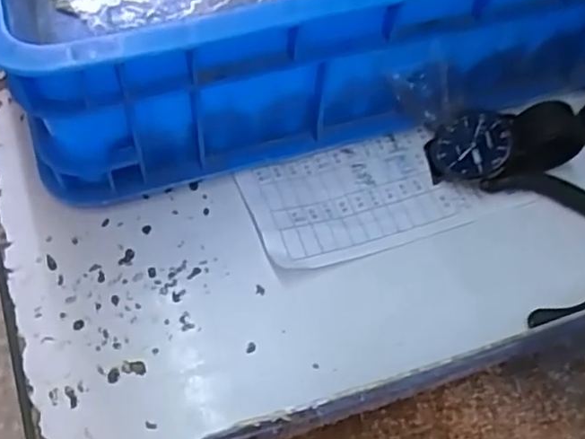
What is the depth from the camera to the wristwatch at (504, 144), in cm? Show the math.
Opposite edges: (426, 162), (579, 121)
Real span parallel to the image plane ~ 8.0 cm
Span in the image = sqrt((579 - 426)**2 + (162 - 121)**2) = 158 px
Focal length ~ 650 px
Distance from the camera = focal length * real span / span in the image = 650 * 8.0 / 158 = 32.9 cm
